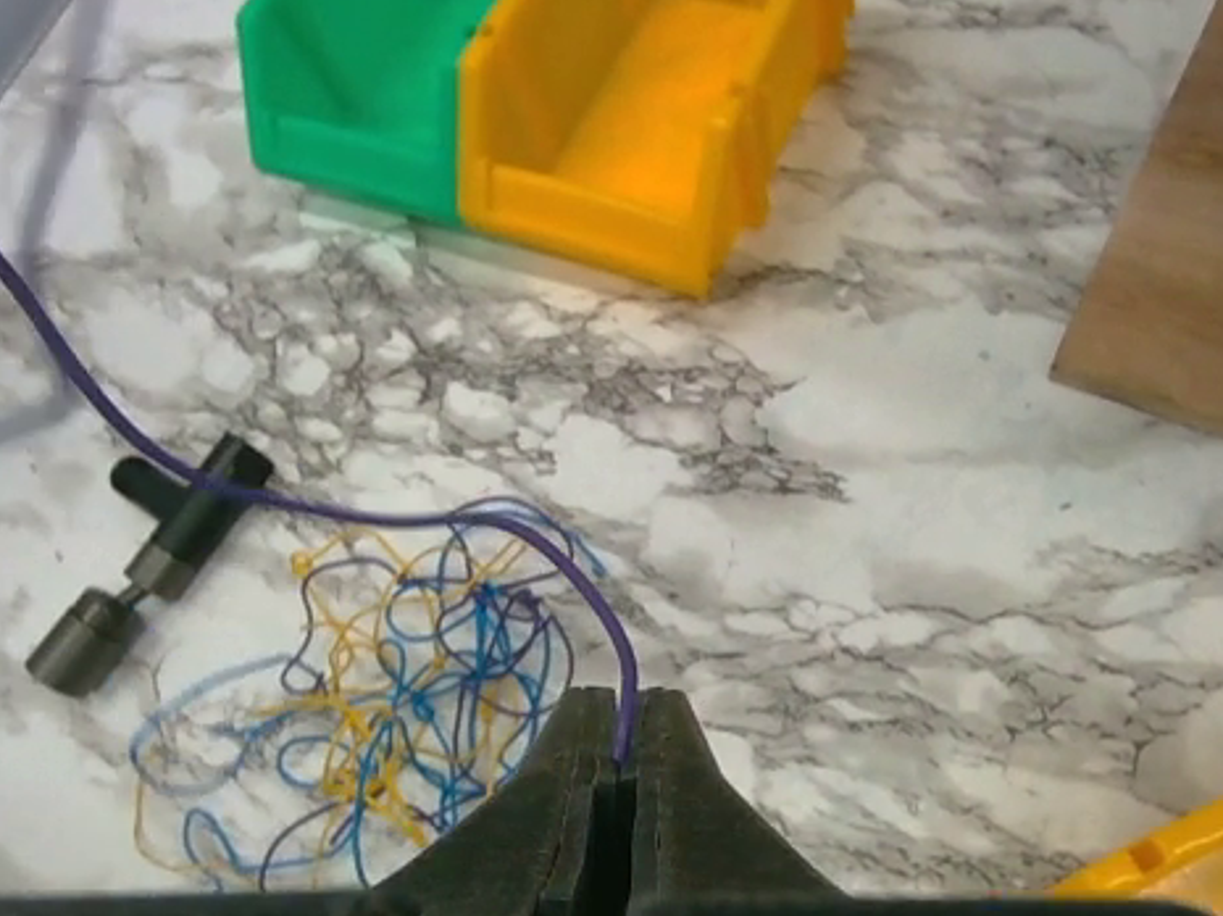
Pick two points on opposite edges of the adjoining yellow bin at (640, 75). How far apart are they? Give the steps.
Actual span ≈ 14.1 cm
Edge pixels: (461, 118), (795, 118)
Apparent span = 795 - 461 = 334 px
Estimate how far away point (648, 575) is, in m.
0.408
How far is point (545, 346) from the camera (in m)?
0.455
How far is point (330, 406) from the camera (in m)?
0.468
